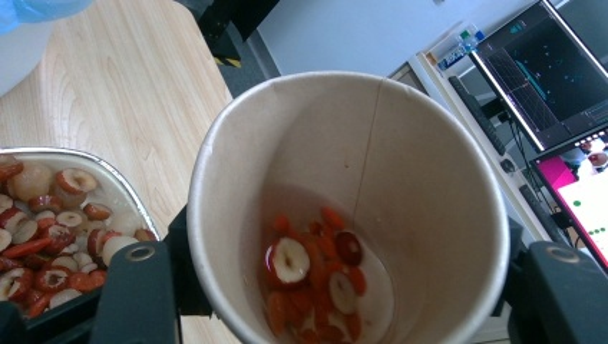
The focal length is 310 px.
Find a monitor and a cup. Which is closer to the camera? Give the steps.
Monitor: pixel (545, 79), depth ≈ 133.9 cm
Cup: pixel (344, 144), depth ≈ 11.7 cm
Compare the depths: 11.7 < 133.9
Answer: cup
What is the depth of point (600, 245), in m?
1.297
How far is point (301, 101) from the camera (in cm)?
9.9
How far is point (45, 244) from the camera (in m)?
0.159
